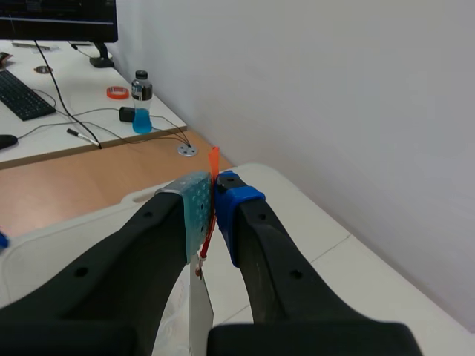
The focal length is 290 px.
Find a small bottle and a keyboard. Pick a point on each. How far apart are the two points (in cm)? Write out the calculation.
Small bottle: at (142, 113), depth ≈ 104.3 cm
Keyboard: at (22, 95), depth ≈ 107.6 cm
Difference across the image ≈ 47.1 cm
Depth difference = 107.6 - 104.3 = 3.3 cm
Straight-line distance = √(difference across the image² + depth difference²) = √(47.1² + 3.3²) = 47.2 cm
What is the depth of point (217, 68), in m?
0.950
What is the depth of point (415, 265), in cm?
64.1
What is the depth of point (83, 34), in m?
1.200
